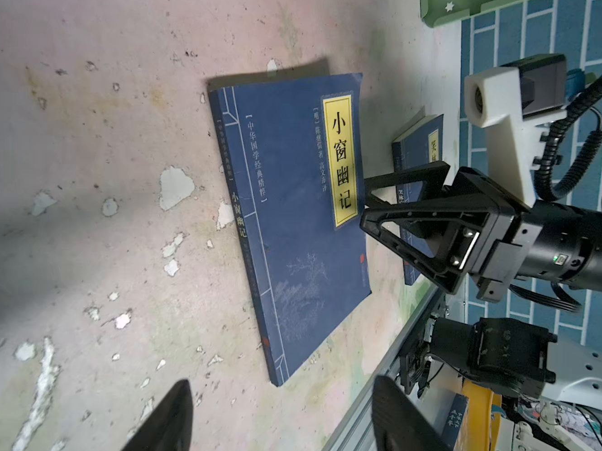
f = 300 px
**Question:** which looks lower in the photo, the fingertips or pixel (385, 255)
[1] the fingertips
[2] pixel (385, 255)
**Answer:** 1

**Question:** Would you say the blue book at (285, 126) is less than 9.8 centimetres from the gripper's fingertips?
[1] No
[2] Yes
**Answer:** 1

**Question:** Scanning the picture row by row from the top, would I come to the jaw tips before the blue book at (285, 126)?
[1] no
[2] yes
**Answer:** 1

